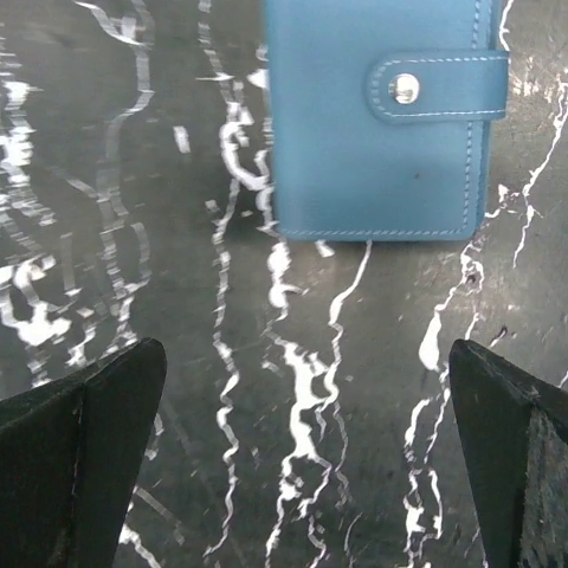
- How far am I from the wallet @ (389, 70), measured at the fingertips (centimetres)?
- 9.3 cm.
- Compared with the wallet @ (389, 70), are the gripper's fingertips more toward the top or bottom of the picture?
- Bottom.
